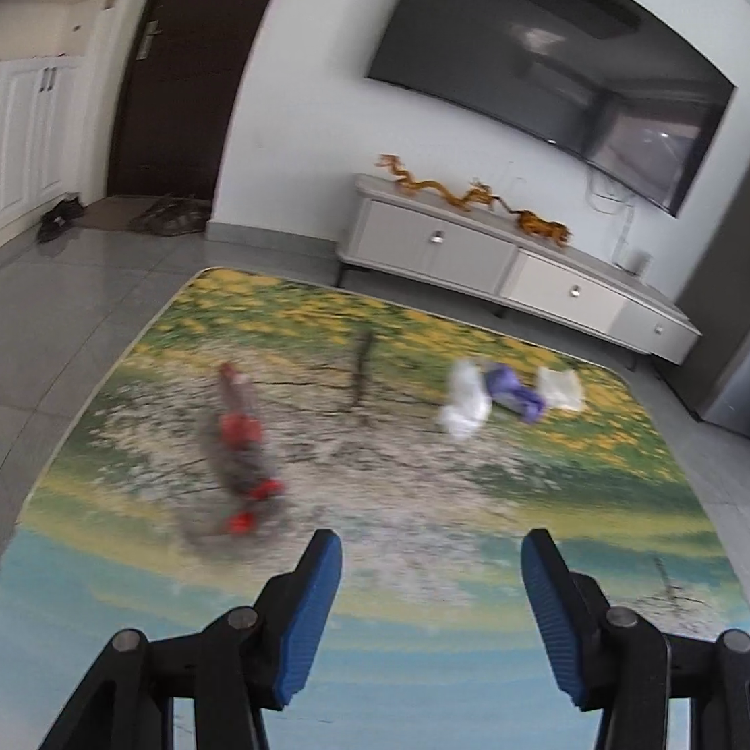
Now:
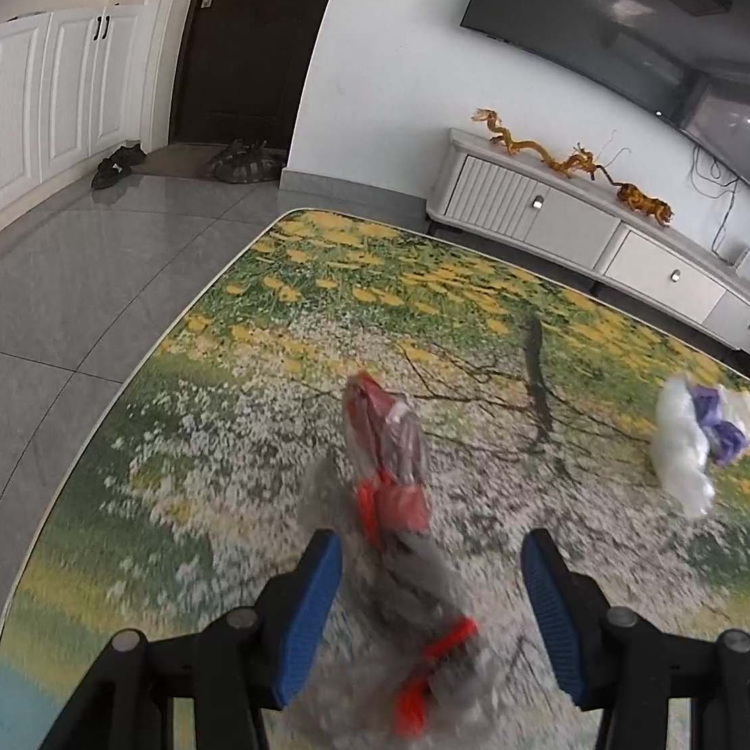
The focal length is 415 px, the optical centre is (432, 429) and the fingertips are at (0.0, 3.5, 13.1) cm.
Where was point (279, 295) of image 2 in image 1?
[195, 333]
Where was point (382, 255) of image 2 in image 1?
[264, 299]
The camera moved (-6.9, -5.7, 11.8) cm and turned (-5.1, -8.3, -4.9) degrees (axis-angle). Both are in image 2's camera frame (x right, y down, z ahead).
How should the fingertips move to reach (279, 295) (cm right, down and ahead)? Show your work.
Match in image 1: (195, 333)
Lens distortion: too large to triangulate
Estimated depth ≈ 22.4 cm
Right of the camera ≈ -9.0 cm
Down from the camera ≈ -7.9 cm
From the fingertips = (right, down, depth) - fingertips = (-9.0, -7.9, 22.4) - (0.0, 3.5, 13.1) = (-9.0, -11.4, 9.3) cm
Would closing now pinch that exact spot? no
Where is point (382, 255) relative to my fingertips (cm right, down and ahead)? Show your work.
Match in image 1: (264, 299)
Lens distortion: too large to triangulate
Estimated depth ≈ 29.2 cm
Right of the camera ≈ -3.7 cm
Down from the camera ≈ -13.1 cm
From the fingertips = (right, down, depth) - fingertips = (-3.7, -13.1, 29.2) - (0.0, 3.5, 13.1) = (-3.7, -16.6, 16.1) cm
Would closing now pinch that exact spot? no
